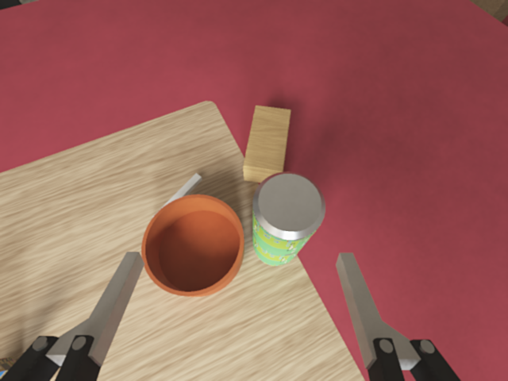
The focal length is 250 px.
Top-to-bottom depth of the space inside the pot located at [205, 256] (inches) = 1.5
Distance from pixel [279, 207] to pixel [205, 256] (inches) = 5.9
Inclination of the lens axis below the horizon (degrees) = 65
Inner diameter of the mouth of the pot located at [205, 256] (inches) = 3.8
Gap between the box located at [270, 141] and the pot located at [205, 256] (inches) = 2.0
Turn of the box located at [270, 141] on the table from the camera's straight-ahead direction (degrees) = 9
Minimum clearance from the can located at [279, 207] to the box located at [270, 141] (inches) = 2.0
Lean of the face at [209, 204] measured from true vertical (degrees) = 1
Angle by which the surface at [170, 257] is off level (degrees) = 0
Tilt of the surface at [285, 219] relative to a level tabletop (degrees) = 0
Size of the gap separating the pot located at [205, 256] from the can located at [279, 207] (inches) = 0.4
